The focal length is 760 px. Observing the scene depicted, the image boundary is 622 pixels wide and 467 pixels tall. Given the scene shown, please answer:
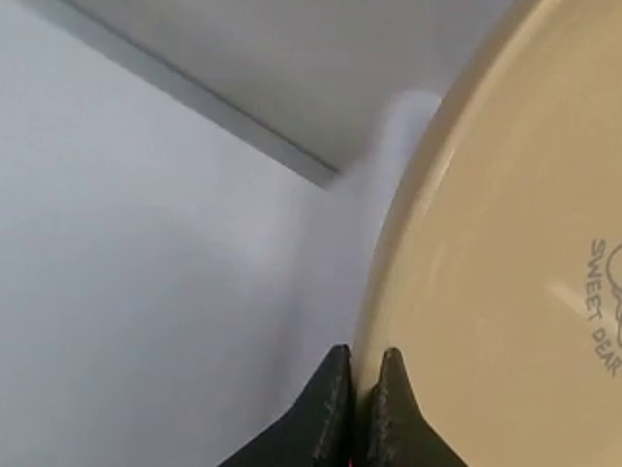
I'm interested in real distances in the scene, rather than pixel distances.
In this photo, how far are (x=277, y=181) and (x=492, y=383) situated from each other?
16.69 inches

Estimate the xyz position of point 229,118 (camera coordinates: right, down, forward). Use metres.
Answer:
(-0.059, -0.085, 0.576)

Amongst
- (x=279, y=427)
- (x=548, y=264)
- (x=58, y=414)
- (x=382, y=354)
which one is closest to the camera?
(x=279, y=427)

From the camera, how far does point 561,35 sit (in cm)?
14.3

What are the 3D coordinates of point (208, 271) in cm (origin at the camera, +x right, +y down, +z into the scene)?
(-6.8, 2.6, 52.2)

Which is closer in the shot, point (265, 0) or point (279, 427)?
point (279, 427)

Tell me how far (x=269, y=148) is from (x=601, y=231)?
43.9cm

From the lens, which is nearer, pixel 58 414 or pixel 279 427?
pixel 279 427

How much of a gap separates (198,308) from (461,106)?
0.403 metres

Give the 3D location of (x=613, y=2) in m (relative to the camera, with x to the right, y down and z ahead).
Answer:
(0.060, -0.046, 0.145)

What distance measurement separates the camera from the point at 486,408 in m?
0.169

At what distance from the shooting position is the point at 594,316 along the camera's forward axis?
178 mm

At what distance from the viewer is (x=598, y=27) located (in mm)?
146

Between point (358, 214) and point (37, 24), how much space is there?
0.768 ft

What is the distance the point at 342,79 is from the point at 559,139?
1.281ft

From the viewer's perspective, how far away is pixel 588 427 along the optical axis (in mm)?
190

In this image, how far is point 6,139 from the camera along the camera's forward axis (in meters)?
0.465

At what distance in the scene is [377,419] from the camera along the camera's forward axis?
0.104m

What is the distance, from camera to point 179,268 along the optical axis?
20.07 inches

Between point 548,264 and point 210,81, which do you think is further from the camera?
point 210,81

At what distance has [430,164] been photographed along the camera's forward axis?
0.128 metres

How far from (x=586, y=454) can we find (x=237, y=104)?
0.442 metres

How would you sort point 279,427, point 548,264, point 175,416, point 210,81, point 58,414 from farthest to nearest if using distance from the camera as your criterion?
1. point 210,81
2. point 175,416
3. point 58,414
4. point 548,264
5. point 279,427
